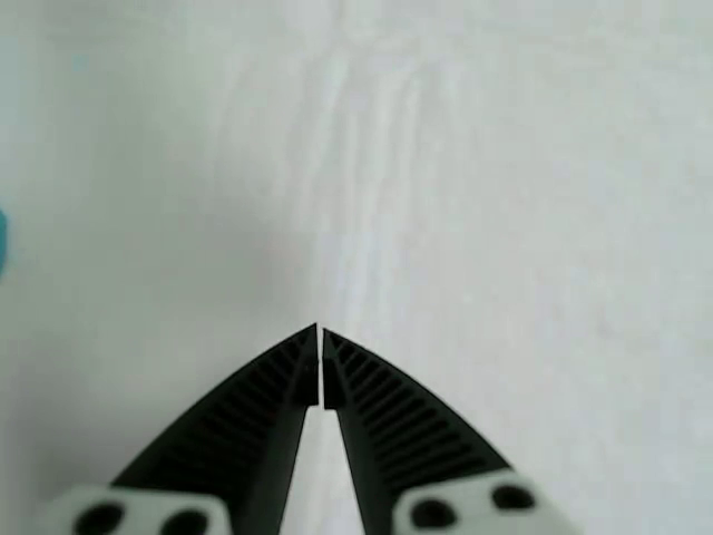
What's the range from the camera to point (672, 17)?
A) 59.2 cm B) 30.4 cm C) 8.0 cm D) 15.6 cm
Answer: D
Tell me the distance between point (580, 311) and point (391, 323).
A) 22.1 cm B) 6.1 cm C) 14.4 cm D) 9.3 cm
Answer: B
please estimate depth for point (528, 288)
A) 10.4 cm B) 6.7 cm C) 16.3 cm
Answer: C
